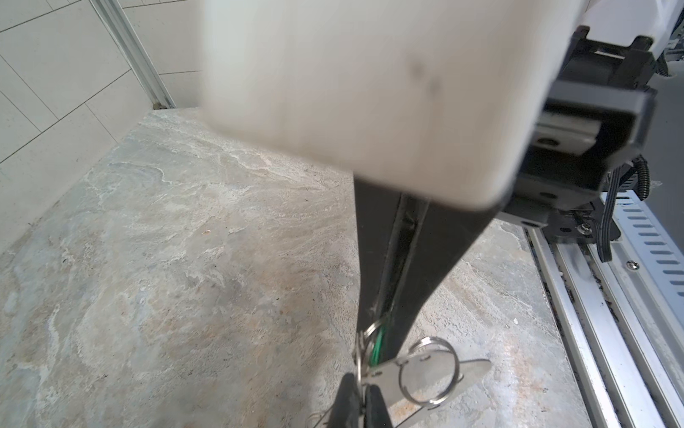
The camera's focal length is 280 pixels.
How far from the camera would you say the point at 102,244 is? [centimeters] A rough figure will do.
41
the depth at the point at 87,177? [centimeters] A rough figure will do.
53
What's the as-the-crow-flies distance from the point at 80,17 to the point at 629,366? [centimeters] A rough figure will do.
93
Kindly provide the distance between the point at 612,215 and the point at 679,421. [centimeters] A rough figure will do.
19
